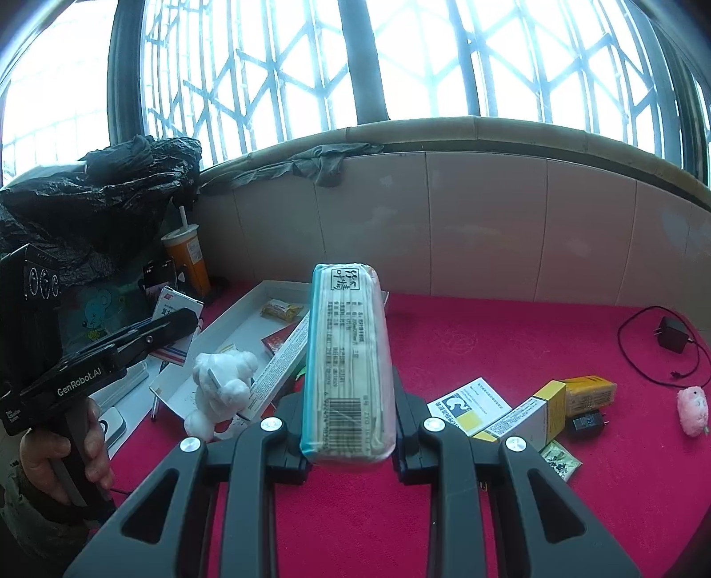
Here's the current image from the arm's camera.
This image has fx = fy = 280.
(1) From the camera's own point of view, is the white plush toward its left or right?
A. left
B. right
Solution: A.
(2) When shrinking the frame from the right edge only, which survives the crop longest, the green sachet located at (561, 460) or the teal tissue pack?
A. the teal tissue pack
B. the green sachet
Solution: A.
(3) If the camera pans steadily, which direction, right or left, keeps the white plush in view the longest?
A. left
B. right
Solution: A.
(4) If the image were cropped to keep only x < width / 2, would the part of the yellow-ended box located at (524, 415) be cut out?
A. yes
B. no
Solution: A.
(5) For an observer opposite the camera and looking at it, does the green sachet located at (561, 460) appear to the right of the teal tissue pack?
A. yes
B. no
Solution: B.
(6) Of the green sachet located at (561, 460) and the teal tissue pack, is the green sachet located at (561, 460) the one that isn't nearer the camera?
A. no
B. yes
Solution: B.
